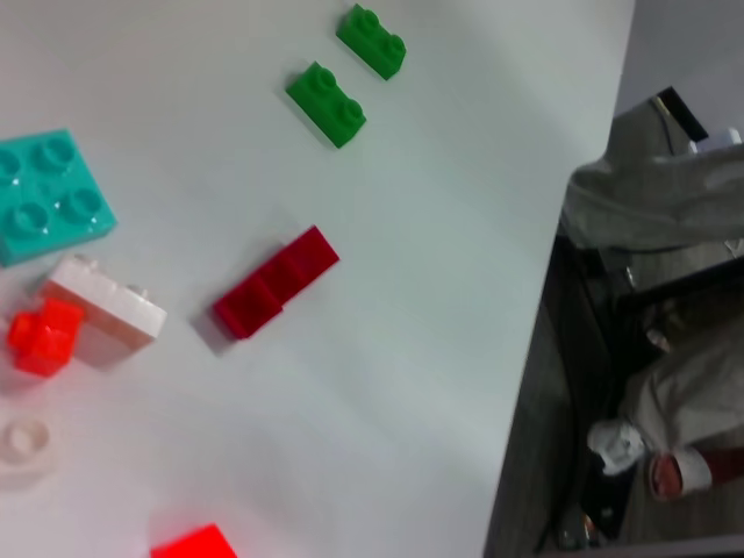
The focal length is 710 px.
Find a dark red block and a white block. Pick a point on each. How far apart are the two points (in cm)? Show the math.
Dark red block: pixel (276, 283), depth ≈ 23.5 cm
White block: pixel (106, 309), depth ≈ 19.0 cm
Difference across the image ≈ 4.0 cm
Depth difference = 23.5 - 19.0 = 4.5 cm
Distance = √(difference across the image² + depth difference²) = √(4.0² + 4.5²) = 6.0 cm
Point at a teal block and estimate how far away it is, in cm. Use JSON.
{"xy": [52, 195], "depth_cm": 19.7}
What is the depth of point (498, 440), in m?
0.291
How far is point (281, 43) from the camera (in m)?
0.291
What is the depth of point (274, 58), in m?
0.286
